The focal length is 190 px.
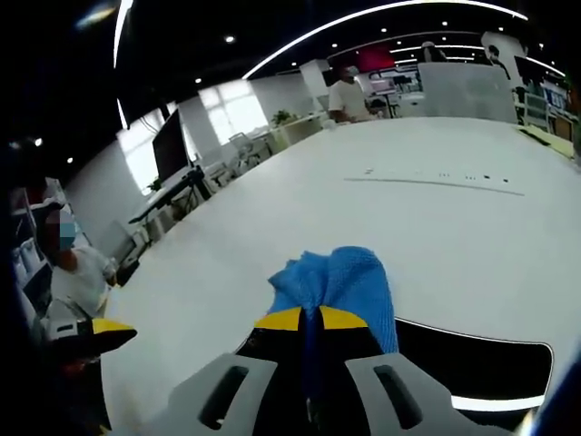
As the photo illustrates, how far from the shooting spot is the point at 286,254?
0.675 feet

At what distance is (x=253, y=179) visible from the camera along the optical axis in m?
0.525

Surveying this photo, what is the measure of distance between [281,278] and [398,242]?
10.8cm

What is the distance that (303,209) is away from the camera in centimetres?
27.4

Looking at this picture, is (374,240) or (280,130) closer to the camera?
(374,240)

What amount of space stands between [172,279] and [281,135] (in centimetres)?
343.5

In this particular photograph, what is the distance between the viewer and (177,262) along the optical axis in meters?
0.291

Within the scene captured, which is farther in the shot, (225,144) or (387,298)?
(225,144)

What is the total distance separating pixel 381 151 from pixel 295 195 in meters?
0.210

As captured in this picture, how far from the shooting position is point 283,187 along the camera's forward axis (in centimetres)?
37.6

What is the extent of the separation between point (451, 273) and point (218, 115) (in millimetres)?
5061

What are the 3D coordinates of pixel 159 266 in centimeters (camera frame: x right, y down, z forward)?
(-29.7, 8.8, 31.1)

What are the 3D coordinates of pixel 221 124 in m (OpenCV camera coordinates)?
(-1.972, -2.414, 3.910)

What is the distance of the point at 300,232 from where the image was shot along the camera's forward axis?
0.230 meters

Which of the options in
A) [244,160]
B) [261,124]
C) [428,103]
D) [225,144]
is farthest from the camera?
[261,124]

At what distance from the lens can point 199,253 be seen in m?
0.284

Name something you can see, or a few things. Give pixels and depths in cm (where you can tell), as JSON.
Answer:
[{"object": "mirror", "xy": [472, 363]}, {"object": "white table", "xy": [436, 227], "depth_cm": 15.3}, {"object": "cleaning cloth", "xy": [349, 282], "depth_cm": 11.8}]

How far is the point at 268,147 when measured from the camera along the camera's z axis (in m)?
3.804
